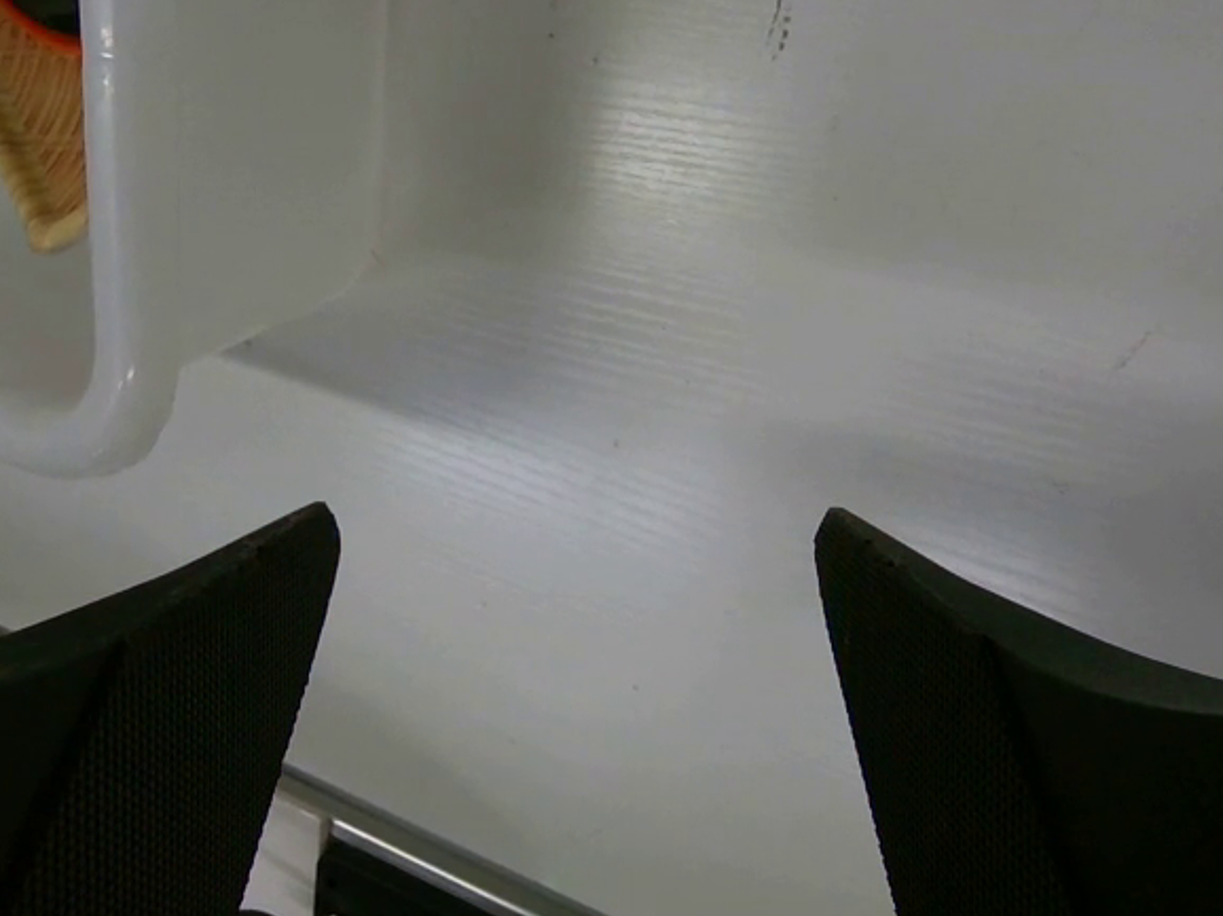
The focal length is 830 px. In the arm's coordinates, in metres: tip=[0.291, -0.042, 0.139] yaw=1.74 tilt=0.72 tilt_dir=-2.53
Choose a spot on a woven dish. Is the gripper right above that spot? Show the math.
Woven dish: pixel (11, 68)
Where the gripper would land: (734, 390)
Offset right in the picture ≈ -0.266 m
Offset up in the picture ≈ 0.109 m
Picture right, in the arm's axes = (cos(yaw), sin(yaw)) = (cos(1.74), sin(1.74)) = (-0.168, 0.986)
Picture up, in the arm's axes = (-sin(yaw), cos(yaw)) = (-0.986, -0.168)
Move = offset right × picture right + offset up × picture up = -0.266 × (-0.168, 0.986) + 0.109 × (-0.986, -0.168) = (-0.063, -0.281) m
New position = tip + move = (0.291, -0.042) + (-0.063, -0.281) = (0.228, -0.323) m
Distance to move = √((-0.063)² + (-0.281)²) = 0.288 m
Lined up (within 0.02 m)? 0.288 ≥ 0.02, so no
